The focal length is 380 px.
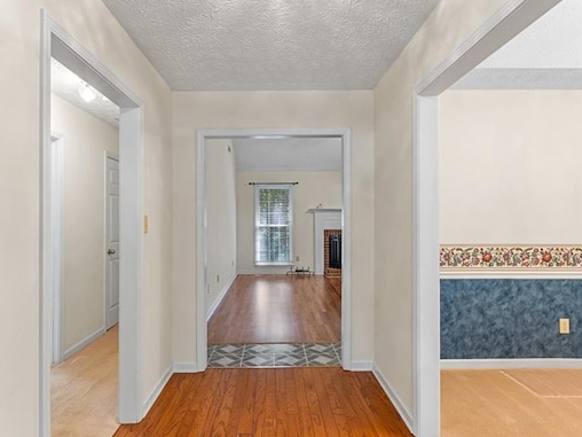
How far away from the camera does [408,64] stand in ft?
8.21

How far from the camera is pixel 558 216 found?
11.1 ft

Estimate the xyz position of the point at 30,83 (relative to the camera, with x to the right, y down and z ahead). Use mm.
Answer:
(-954, -495, 1335)

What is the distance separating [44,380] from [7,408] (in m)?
0.19

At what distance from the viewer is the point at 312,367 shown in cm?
331

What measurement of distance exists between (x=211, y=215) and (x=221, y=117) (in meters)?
2.44

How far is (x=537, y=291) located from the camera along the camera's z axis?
338 cm

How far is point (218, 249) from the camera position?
6064 mm

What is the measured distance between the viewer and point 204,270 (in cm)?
329

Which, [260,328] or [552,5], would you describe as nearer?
[552,5]

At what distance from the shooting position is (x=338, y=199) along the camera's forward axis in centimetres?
948

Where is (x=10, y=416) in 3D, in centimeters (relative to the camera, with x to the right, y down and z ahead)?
(-96, 68, 124)

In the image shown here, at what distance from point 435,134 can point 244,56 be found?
54.0 inches

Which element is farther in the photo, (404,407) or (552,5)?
(404,407)

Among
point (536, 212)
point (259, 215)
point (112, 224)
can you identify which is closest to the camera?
point (536, 212)

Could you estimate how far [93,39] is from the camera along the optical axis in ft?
5.98

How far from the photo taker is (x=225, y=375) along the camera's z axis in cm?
311

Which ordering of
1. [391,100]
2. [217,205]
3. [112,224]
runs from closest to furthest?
[391,100] → [112,224] → [217,205]

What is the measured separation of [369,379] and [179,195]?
220cm

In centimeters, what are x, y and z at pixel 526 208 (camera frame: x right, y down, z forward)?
(203, -9, 338)

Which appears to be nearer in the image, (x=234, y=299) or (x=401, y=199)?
(x=401, y=199)

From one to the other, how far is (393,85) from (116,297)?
12.7ft

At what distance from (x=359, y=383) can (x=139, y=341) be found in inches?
67.6
